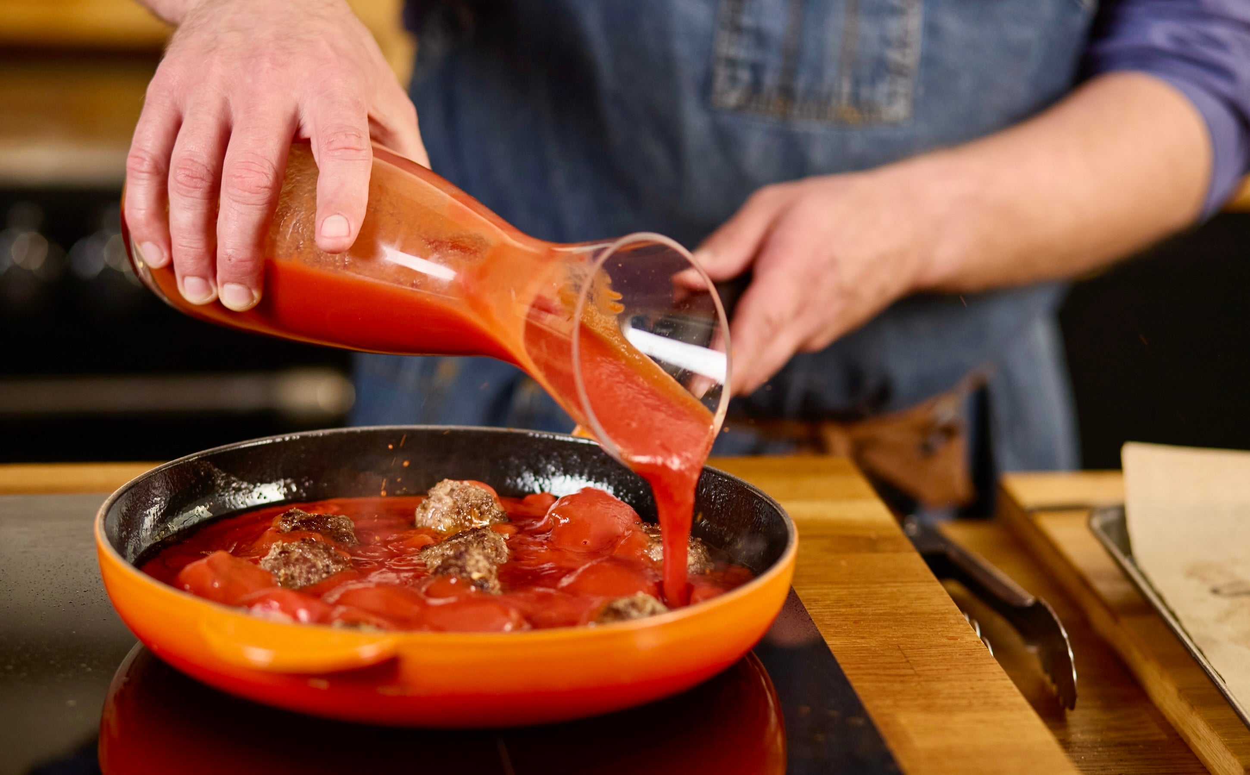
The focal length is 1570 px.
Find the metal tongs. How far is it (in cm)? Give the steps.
Position in the image: (1003, 601)
Opposite edges: (907, 517), (1075, 674)
Size in pixels = √((1075 − 907)² + (674 − 517)²) = 230 px
Physical size ≈ 10.0 cm
Distance = focal length × physical size ÷ size in pixels = 1570 × 10.0 ÷ 230 = 68.3 cm
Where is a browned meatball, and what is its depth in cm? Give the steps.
Position in the image: (303, 563)
Opposite edges: (260, 564), (350, 561)
Size in pixels = √((350 − 260)² + (564 − 561)²) = 90 px
Physical size ≈ 3.4 cm
Distance = focal length × physical size ÷ size in pixels = 1570 × 3.4 ÷ 90 = 59.3 cm
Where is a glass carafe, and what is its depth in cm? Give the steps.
Position in the image: (503, 309)
Opposite edges: (123, 219), (723, 384)
Size in pixels = √((723 − 123)² + (384 − 219)²) = 622 px
Physical size ≈ 24.6 cm
Distance = focal length × physical size ÷ size in pixels = 1570 × 24.6 ÷ 622 = 62.1 cm
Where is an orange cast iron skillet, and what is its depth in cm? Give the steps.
Position in the image: (435, 656)
Opposite edges: (100, 561), (780, 606)
Size in pixels = √((780 − 100)² + (606 − 561)²) = 681 px
Physical size ≈ 22.7 cm
Distance = focal length × physical size ÷ size in pixels = 1570 × 22.7 ÷ 681 = 52.3 cm
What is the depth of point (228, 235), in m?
0.605
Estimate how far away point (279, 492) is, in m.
0.707
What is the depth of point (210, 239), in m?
0.625
